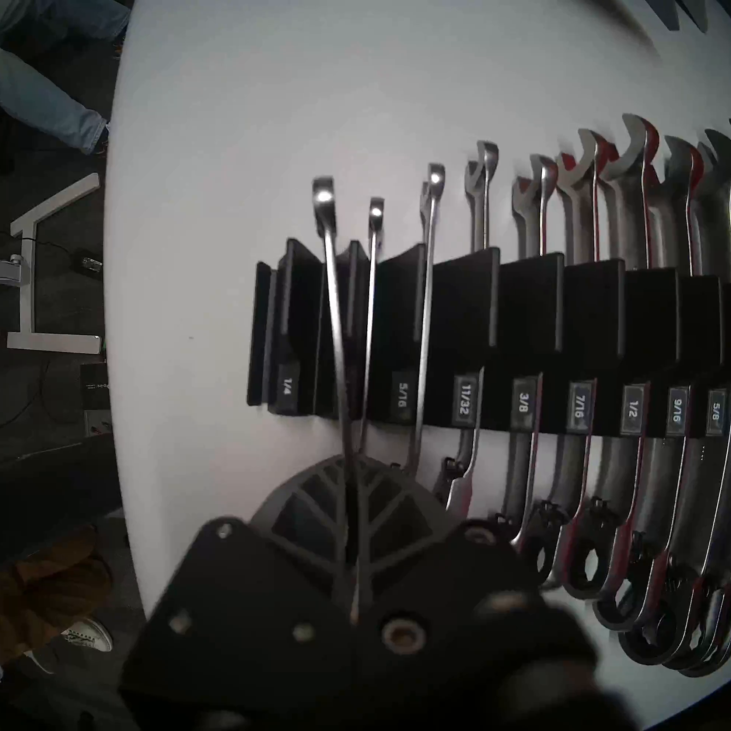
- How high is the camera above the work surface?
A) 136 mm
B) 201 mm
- A
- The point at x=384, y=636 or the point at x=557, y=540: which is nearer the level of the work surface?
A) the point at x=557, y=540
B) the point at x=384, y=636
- A
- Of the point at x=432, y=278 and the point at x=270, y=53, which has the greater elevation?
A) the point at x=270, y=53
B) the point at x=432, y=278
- B
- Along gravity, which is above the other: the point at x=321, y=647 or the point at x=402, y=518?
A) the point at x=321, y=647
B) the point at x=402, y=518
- A
